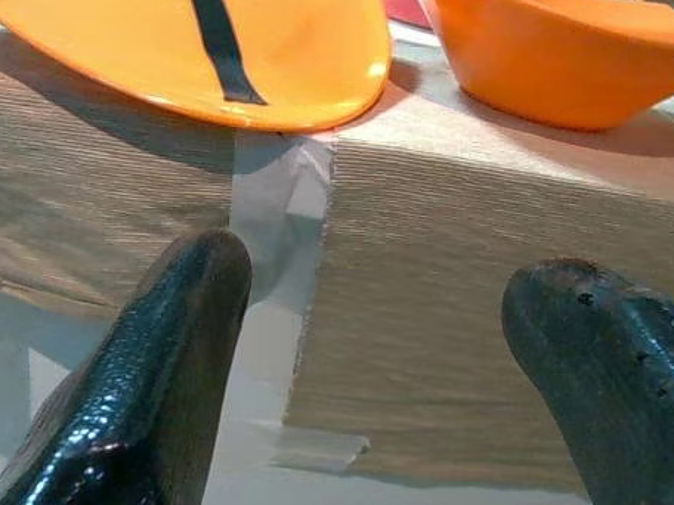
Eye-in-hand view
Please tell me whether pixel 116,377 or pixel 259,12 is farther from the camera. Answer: Pixel 259,12.
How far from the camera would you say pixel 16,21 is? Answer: About 200 mm.
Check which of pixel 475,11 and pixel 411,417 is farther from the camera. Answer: Pixel 411,417.
